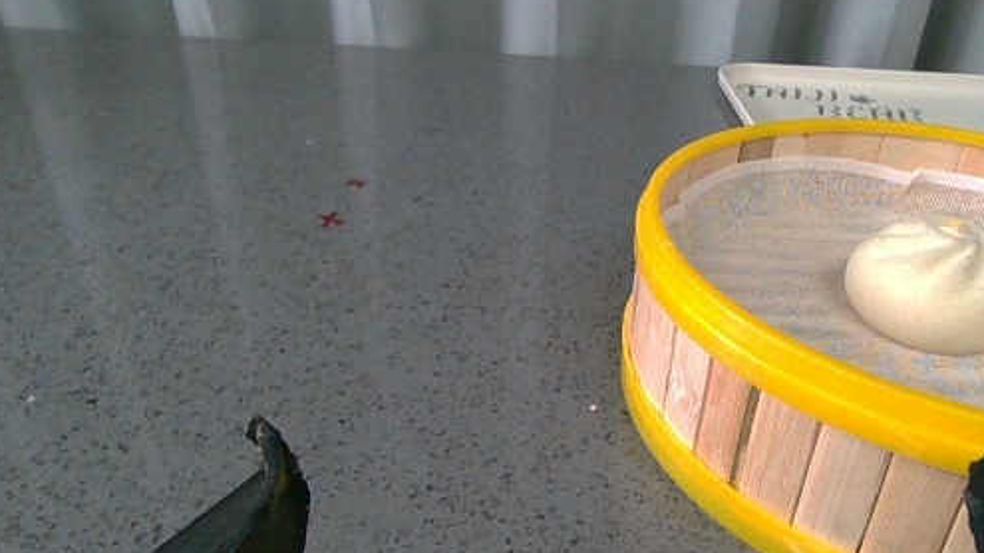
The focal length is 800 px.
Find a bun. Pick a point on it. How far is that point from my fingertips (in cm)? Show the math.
Where the fingertips would meet: pixel (629, 485), depth: about 10.2 cm
Bun: pixel (933, 285), depth: about 26.2 cm
Forward = object depth - fingertip depth = 26.2 - 10.2 = 16.0 cm
Right of the fingertips: about 11.5 cm
Down from the fingertips: about -3.2 cm
Straight-line distance = sqrt(forward^2 + right^2 + down^2) = sqrt(16.0^2 + 11.5^2 + (-3.2)^2) = 20.0 cm
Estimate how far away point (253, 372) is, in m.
0.293
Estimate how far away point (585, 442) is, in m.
0.267
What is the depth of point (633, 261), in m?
0.378
